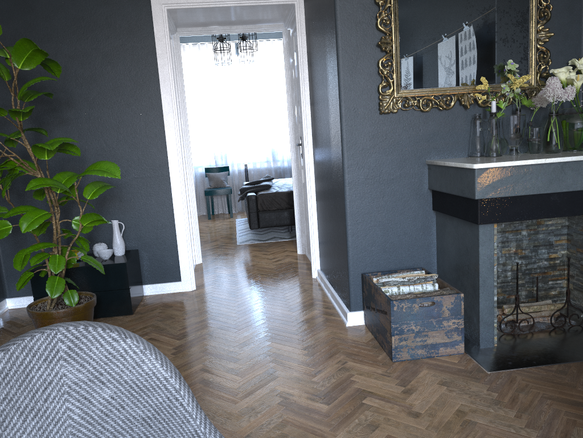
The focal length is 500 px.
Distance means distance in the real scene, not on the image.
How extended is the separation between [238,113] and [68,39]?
4754mm

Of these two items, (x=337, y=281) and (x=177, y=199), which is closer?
(x=337, y=281)

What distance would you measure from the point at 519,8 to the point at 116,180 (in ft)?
9.85

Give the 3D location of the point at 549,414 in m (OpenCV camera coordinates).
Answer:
(1.03, 0.75, 2.01)

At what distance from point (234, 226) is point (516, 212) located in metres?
5.02

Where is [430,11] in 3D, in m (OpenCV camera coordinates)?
(0.79, -1.22, 2.86)

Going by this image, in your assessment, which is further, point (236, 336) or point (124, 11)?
point (124, 11)

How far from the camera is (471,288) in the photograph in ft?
8.82

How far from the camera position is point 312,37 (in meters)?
3.59

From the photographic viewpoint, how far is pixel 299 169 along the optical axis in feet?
16.3

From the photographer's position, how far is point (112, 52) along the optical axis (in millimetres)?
3778

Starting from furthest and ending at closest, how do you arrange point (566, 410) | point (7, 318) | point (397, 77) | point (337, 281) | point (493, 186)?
point (7, 318)
point (337, 281)
point (397, 77)
point (493, 186)
point (566, 410)

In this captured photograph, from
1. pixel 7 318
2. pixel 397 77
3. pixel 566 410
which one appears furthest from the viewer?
pixel 7 318

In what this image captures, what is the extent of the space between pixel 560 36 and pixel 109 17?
3068 mm

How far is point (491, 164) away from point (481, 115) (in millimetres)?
715

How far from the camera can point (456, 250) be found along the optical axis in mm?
2830

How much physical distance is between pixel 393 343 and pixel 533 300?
123 cm

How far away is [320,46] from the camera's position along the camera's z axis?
10.9 feet

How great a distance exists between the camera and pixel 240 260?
5.05 meters

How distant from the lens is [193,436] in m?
0.96

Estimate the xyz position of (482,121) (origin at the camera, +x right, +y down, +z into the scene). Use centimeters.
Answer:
(111, -61, 293)

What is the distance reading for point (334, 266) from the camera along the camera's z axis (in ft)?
11.6

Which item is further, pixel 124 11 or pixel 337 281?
pixel 124 11
